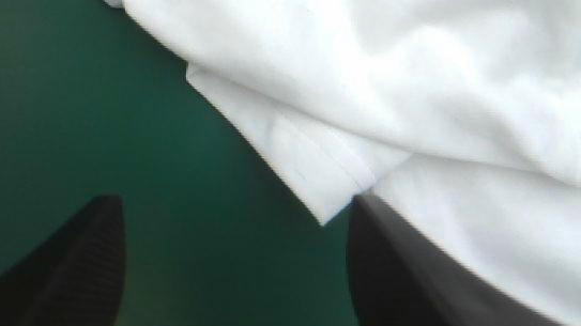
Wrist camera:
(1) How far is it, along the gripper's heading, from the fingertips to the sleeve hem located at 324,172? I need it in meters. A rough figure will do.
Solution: 0.05 metres
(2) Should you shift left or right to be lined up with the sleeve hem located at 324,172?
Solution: Right
